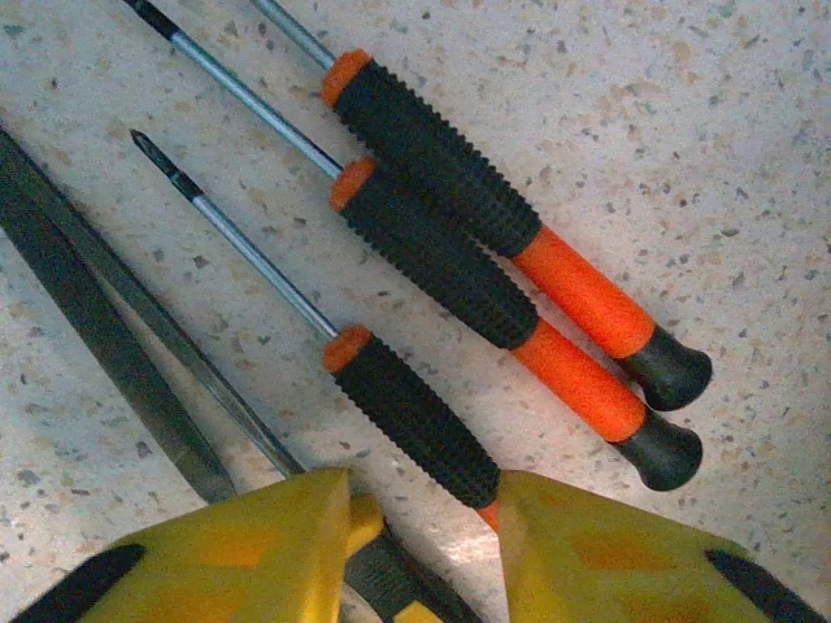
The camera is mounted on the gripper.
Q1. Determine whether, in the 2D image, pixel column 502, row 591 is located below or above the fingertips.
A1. Below

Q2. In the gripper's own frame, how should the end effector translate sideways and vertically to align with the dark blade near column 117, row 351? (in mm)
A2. Left: 58 millimeters, then up: 22 millimeters

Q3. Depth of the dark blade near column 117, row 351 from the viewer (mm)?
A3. 96 millimeters

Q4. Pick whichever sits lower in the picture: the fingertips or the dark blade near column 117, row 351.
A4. The fingertips

